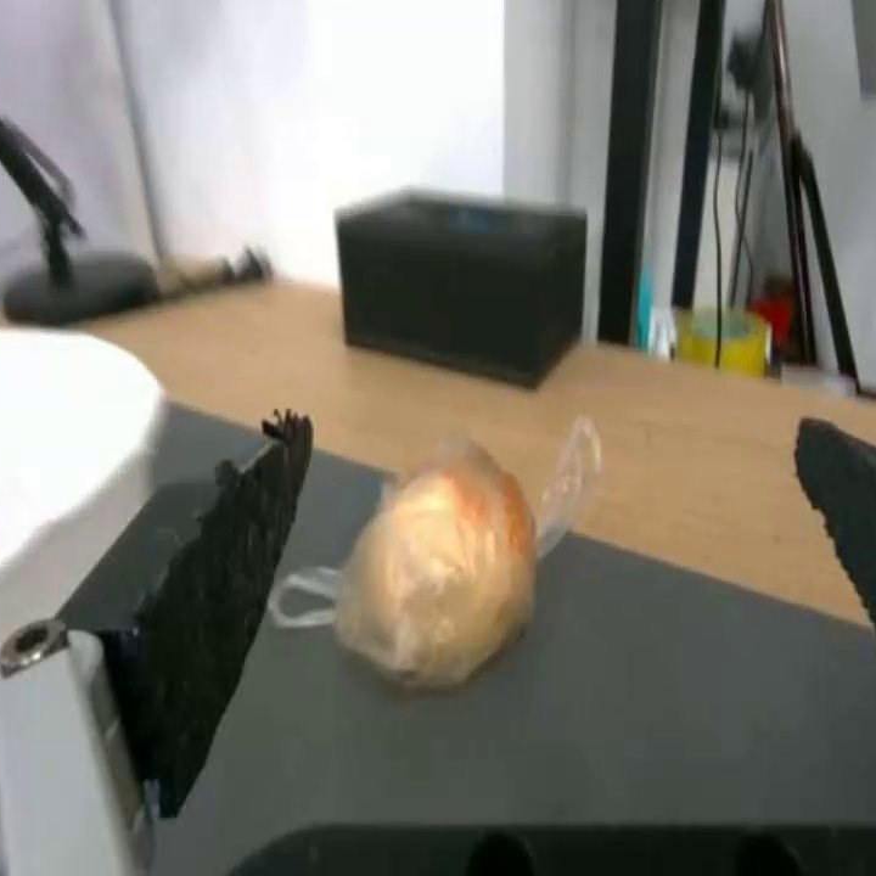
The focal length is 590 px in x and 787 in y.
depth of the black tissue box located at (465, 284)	491 millimeters
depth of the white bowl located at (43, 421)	293 millimeters
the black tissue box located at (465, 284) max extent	223 millimeters
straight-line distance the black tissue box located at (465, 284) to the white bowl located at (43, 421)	294 millimeters
